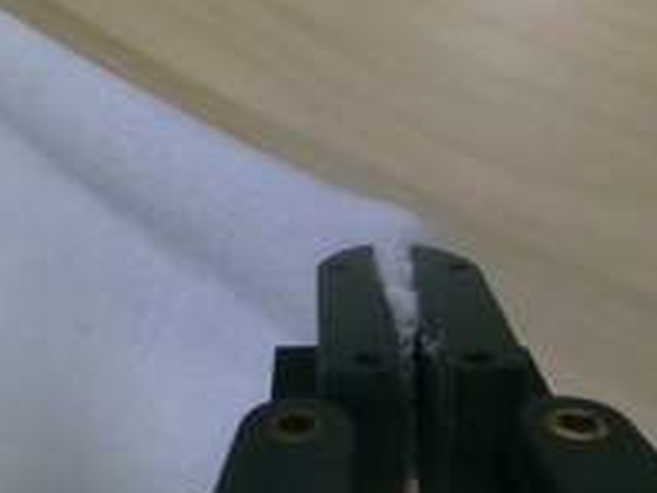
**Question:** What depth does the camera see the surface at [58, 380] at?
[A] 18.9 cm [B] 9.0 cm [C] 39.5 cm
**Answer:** [A] 18.9 cm

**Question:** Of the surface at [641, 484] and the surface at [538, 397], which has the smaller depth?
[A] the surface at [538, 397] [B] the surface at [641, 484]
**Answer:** [B] the surface at [641, 484]

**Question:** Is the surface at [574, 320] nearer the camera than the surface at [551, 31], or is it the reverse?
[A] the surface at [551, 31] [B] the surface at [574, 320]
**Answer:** [B] the surface at [574, 320]

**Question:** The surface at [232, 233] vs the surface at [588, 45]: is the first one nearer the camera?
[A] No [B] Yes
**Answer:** [B] Yes

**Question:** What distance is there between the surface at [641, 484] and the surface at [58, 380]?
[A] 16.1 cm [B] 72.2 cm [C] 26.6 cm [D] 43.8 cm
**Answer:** [A] 16.1 cm

